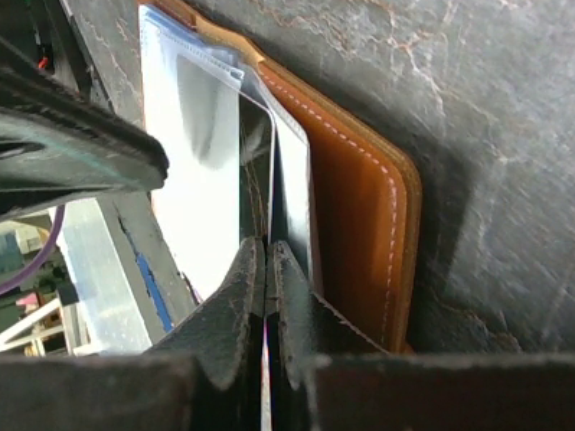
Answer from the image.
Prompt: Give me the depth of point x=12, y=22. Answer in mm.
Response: 370 mm

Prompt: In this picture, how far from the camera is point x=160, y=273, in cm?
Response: 30.5 cm

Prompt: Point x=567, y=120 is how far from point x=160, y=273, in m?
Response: 0.257 m

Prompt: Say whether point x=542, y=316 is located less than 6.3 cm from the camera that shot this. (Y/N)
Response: N

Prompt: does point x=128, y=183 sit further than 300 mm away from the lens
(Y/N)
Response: N

